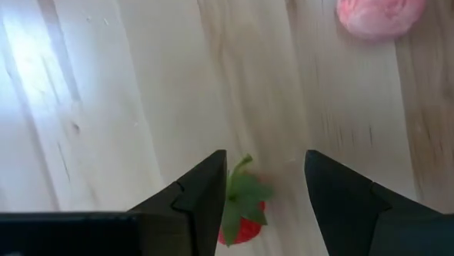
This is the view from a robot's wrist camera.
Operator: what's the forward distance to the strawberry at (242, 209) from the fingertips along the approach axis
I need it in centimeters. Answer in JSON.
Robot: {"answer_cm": 0.8}
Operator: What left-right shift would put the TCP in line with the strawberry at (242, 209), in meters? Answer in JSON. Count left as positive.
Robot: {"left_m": 0.013}
